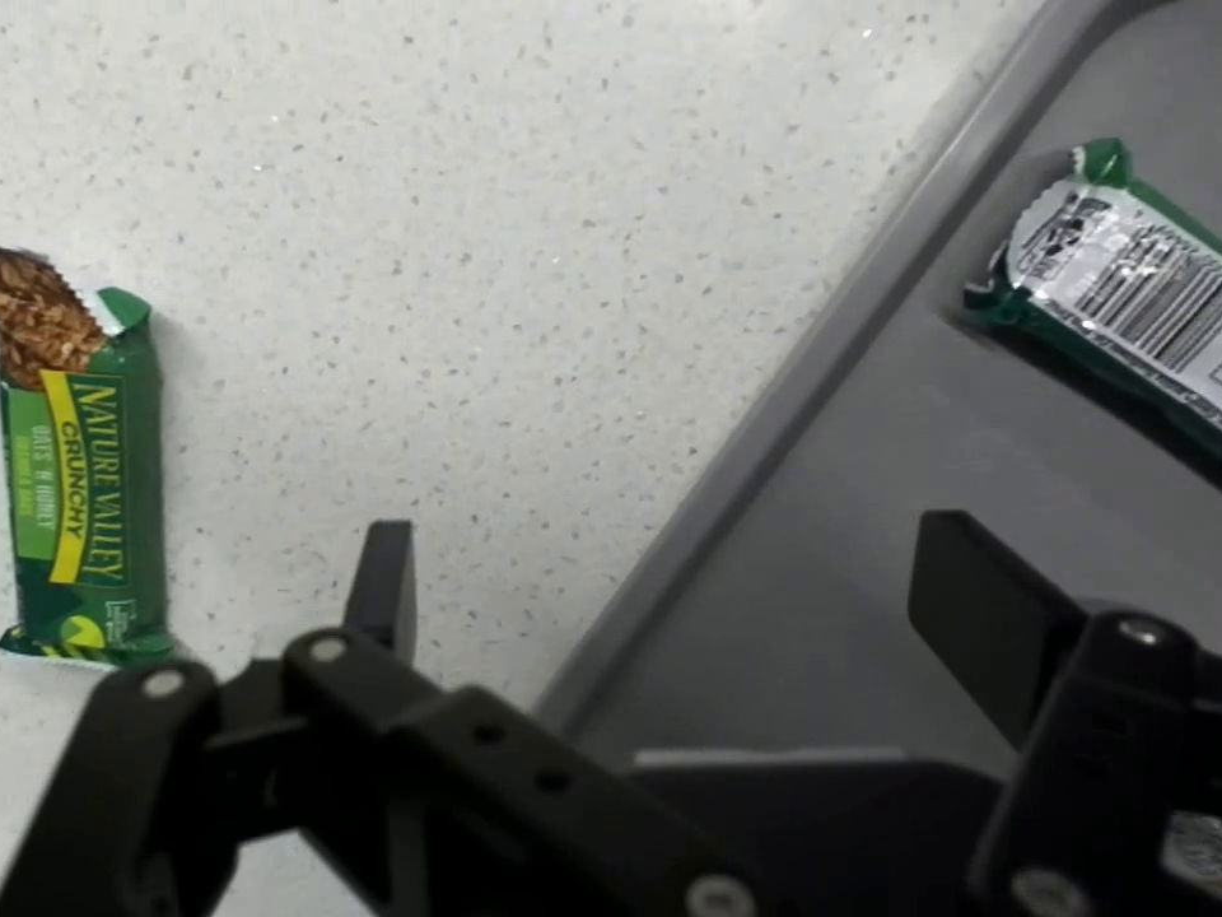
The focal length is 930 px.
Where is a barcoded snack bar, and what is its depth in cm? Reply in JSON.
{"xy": [70, 333], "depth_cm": 26.8}
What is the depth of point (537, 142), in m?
0.261
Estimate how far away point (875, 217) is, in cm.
25.8
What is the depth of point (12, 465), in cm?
27.6
